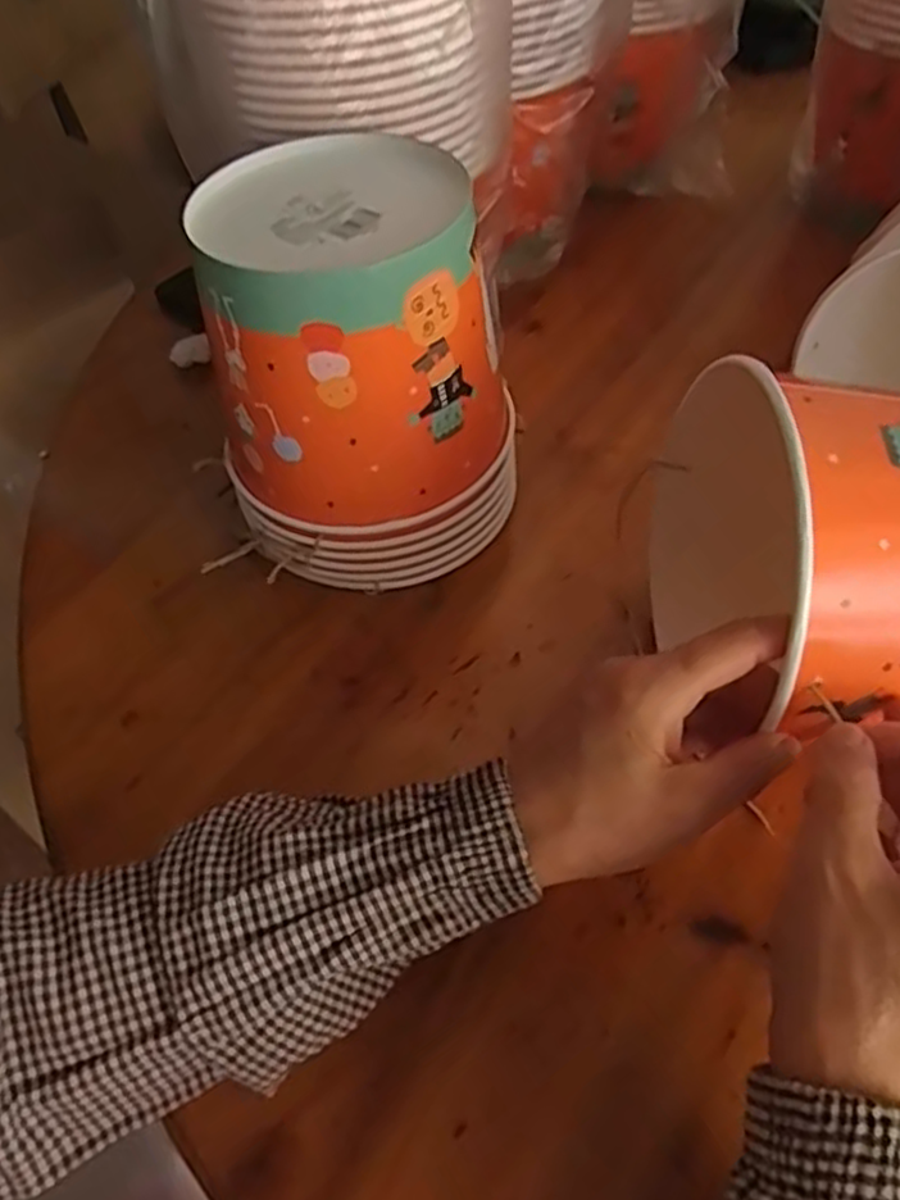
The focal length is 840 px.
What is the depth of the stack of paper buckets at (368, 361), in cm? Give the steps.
Edges: (316, 136), (397, 589)
True span ≈ 24.2 cm
Span in pixels = √((397 − 316)² + (589 − 136)²) = 460 px
Depth = focal length × true span / span in pixels = 840 × 24.2 / 460 = 44.2 cm
